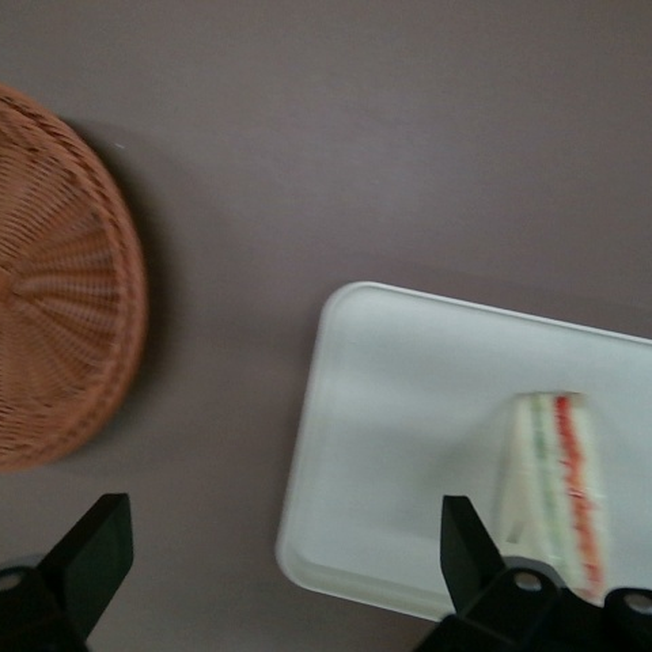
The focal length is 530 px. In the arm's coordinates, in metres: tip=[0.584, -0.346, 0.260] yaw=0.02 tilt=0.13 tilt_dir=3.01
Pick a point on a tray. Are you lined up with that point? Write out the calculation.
Tray: pixel (408, 408)
Going straight down, the gripper lands at: (355, 352)
Error right in the picture ≈ 0.042 m
Error up in the picture ≈ -0.044 m
Picture right, in the arm's axes = (cos(yaw), sin(yaw)) = (cos(0.02), sin(0.02)) = (1.000, 0.020)
Picture up, in the arm's axes = (-sin(yaw), cos(yaw)) = (-0.020, 1.000)
Move = error right * picture right + error up * picture up = 0.042 * (1.000, 0.020) + (-0.044) * (-0.020, 1.000) = (0.043, -0.043) m
Goal = tip + move = (0.584, -0.346) + (0.043, -0.043) = (0.627, -0.389) m
Length of the move = sqrt(0.043^2 + (-0.043)^2) = 0.061 m
Lined up (within 0.02 m)? 0.061 >= 0.02, so no
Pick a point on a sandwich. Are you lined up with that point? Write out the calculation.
Sandwich: pixel (554, 489)
Going straight down, the gripper lands at: (355, 352)
Error right in the picture ≈ 0.138 m
Error up in the picture ≈ -0.080 m
Picture right, in the arm's axes = (cos(yaw), sin(yaw)) = (cos(0.02), sin(0.02)) = (1.000, 0.020)
Picture up, in the arm's axes = (-sin(yaw), cos(yaw)) = (-0.020, 1.000)
Move = error right * picture right + error up * picture up = 0.138 * (1.000, 0.020) + (-0.080) * (-0.020, 1.000) = (0.140, -0.077) m
Goal = tip + move = (0.584, -0.346) + (0.140, -0.077) = (0.724, -0.423) m
Length of the move = sqrt(0.140^2 + (-0.077)^2) = 0.160 m
Lined up (within 0.02 m)? 0.160 >= 0.02, so no
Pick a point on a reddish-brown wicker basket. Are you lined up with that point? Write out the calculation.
Reddish-brown wicker basket: pixel (0, 272)
Going straight down, the gripper lands at: (355, 352)
Error right in the picture ≈ -0.287 m
Error up in the picture ≈ 0.065 m
Picture right, in the arm's axes = (cos(yaw), sin(yaw)) = (cos(0.02), sin(0.02)) = (1.000, 0.020)
Picture up, in the arm's axes = (-sin(yaw), cos(yaw)) = (-0.020, 1.000)
Move = error right * picture right + error up * picture up = -0.287 * (1.000, 0.020) + 0.065 * (-0.020, 1.000) = (-0.288, 0.059) m
Goal = tip + move = (0.584, -0.346) + (-0.288, 0.059) = (0.296, -0.287) m
Length of the move = sqrt((-0.288)^2 + 0.059^2) = 0.294 m
Lined up (within 0.02 m)? 0.294 >= 0.02, so no
